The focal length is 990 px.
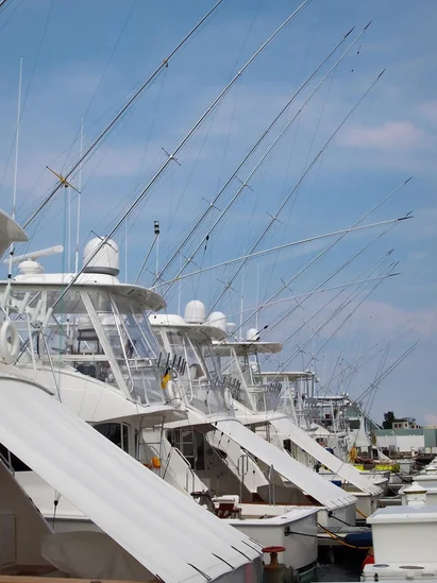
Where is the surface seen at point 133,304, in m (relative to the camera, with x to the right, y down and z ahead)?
(-1.86, 0.28, 21.58)

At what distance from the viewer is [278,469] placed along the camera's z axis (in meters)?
24.5

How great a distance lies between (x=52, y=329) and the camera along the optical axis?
20428 mm

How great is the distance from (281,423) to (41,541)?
1900 centimetres

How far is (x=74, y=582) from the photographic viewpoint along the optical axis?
9.99 meters

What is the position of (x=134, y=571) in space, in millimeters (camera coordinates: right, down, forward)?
(-982, 3282, 11572)

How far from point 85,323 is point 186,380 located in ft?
20.0

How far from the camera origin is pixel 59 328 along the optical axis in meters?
20.3

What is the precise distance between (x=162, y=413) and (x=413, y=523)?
24.6ft

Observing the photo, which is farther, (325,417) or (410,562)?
(325,417)

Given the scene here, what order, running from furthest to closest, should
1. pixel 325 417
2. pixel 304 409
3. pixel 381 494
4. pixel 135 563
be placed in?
pixel 325 417 > pixel 304 409 > pixel 381 494 > pixel 135 563

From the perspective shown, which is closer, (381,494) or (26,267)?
(26,267)

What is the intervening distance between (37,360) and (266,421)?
44.0 ft

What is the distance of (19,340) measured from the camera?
13317 millimetres

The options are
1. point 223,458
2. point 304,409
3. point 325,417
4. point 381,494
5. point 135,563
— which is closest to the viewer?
point 135,563

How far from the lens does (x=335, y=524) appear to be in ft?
84.8

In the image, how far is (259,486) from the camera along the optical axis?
2781 centimetres

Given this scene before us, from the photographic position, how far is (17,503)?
13.8 m

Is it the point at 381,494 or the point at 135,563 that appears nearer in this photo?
the point at 135,563

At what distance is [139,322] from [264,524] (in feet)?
16.9

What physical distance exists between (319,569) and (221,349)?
12291mm

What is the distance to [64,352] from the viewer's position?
2027 centimetres

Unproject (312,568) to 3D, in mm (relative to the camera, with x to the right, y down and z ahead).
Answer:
(2039, 6047, 21561)
